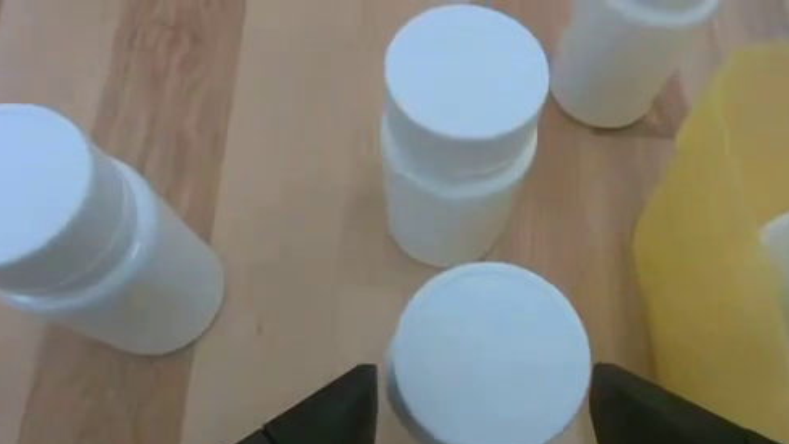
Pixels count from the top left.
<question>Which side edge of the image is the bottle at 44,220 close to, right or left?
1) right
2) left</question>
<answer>2)</answer>
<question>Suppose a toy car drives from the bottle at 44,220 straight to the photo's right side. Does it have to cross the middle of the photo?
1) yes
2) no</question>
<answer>1)</answer>
